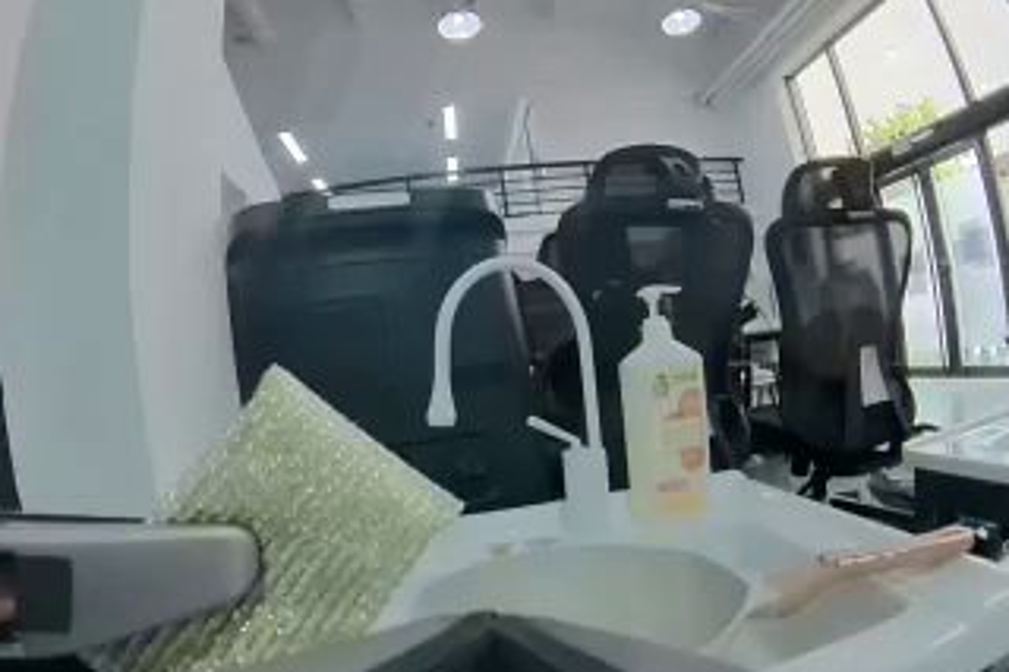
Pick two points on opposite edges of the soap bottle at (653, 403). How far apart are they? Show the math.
Actual span ≈ 10.4 cm
Edges: (622, 403), (704, 403)
Span in the image = 704 − 622 = 82 px
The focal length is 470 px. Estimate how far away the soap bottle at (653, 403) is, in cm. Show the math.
Depth = focal length × actual span / span in the image = 470 × 10.4 / 82 = 59.6 cm
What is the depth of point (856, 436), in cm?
109.3
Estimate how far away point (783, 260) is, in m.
1.10
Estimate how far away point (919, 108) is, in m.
3.47
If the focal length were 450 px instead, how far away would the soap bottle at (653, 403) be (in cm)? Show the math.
Depth = focal length × actual span / span in the image = 450 × 10.4 / 82 = 57.1 cm
